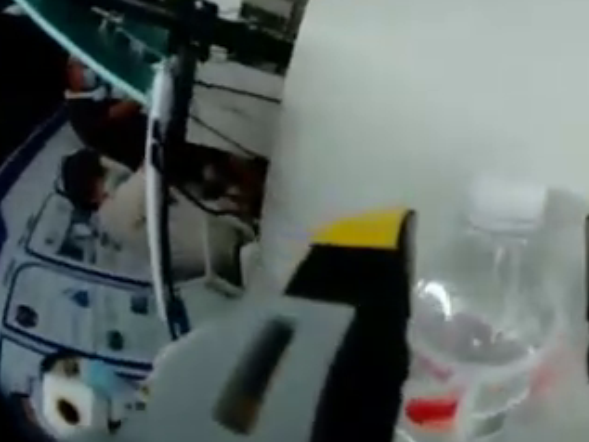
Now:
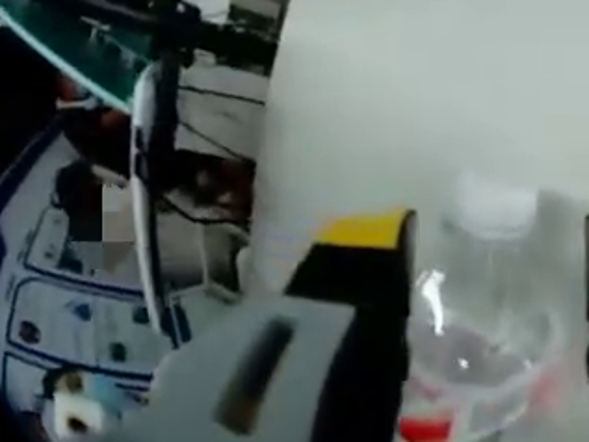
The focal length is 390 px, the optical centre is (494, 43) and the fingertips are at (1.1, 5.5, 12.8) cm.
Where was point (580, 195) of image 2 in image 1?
[585, 195]
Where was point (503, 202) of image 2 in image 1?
[514, 196]
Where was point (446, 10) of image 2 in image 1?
[465, 18]
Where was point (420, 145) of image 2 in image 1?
[436, 147]
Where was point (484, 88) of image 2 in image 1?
[498, 93]
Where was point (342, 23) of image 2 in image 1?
[361, 26]
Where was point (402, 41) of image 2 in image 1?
[421, 47]
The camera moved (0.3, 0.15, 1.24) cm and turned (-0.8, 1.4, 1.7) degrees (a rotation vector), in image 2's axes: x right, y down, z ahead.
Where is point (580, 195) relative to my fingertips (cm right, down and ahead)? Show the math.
Match in image 1: (585, 195)
Lens distortion: too large to triangulate
Estimated depth: about 13.8 cm
Right of the camera: about 3.3 cm
Down from the camera: about 5.8 cm
From the fingertips = (right, down, depth) - fingertips = (3.3, 5.8, 13.8) - (1.1, 5.5, 12.8) = (2.2, 0.3, 1.0) cm
Would the fingertips close on that exact spot? maybe
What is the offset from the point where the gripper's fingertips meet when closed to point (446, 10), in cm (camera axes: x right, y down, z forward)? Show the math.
Match in image 1: (465, 18)
Lens distortion: small
Without the rotation = (465, 18) rotated by (0.8, -1.4, -1.7) degrees = (455, 13)
Shift in x = 455 - 446 = 9 px, too small to triangulate
Estimated depth: about 21.6 cm
Right of the camera = (x - centre x) * depth / focal length = (446 - 494) * 21.6 / 390 = -2.7 cm
Down from the camera = (y - centre y) * depth / focal length = (10 - 43) * 21.6 / 390 = -1.8 cm
From the fingertips = (right, down, depth) - fingertips = (-2.7, -1.8, 21.6) - (1.1, 5.5, 12.8) = (-3.8, -7.3, 8.8) cm
Would the fingertips close on that exact spot? no
